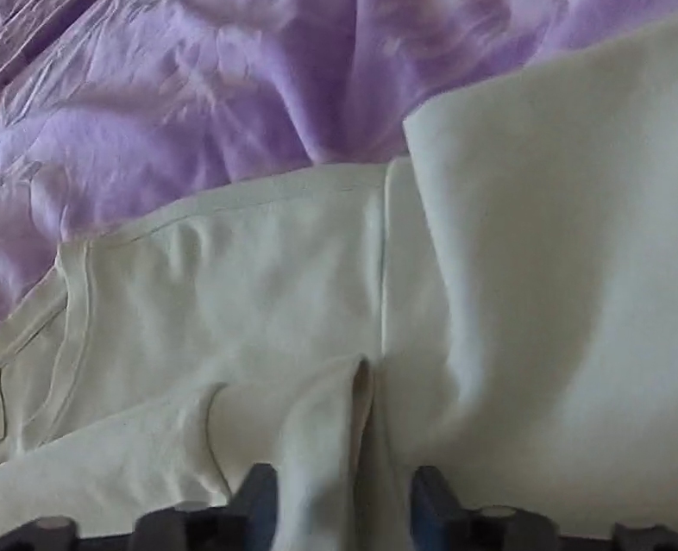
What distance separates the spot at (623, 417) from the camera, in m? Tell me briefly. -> In this image, the depth of the spot at (623, 417) is roughly 0.121 m.
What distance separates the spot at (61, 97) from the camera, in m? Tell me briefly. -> In this image, the depth of the spot at (61, 97) is roughly 0.434 m.
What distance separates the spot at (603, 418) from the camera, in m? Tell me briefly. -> In this image, the depth of the spot at (603, 418) is roughly 0.125 m.
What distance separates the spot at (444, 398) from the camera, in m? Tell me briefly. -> In this image, the depth of the spot at (444, 398) is roughly 0.164 m.
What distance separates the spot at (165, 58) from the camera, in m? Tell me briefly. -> In this image, the depth of the spot at (165, 58) is roughly 0.356 m.
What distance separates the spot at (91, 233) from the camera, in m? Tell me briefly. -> In this image, the depth of the spot at (91, 233) is roughly 0.318 m.
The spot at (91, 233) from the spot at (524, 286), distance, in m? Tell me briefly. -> A string stretched from the spot at (91, 233) to the spot at (524, 286) would measure 0.240 m.
